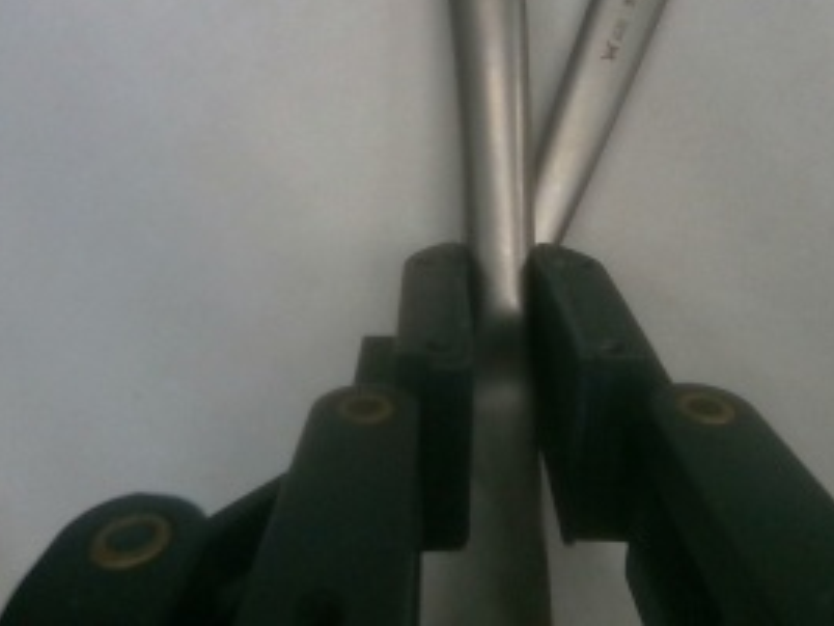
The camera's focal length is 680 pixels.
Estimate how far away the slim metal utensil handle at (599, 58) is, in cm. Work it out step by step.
Physical size ≈ 1.1 cm
Opposite edges: (574, 49), (632, 71)
Size in pixels = sqrt((632 - 574)^2 + (71 - 49)^2) = 62 px
Depth = focal length * physical size / size in pixels = 680 * 1.1 / 62 = 12.1 cm
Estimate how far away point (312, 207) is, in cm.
12.1
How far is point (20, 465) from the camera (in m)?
0.117
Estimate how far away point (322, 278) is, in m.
0.119
